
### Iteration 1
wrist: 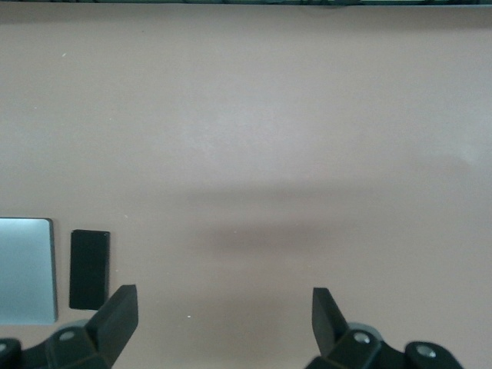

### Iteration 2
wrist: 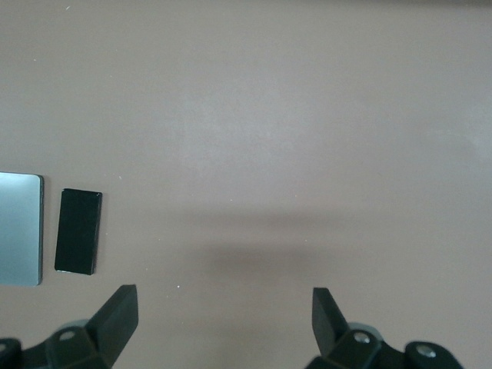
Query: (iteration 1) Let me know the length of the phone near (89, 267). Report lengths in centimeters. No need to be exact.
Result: 16 cm
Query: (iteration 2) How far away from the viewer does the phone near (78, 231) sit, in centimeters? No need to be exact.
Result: 55 cm
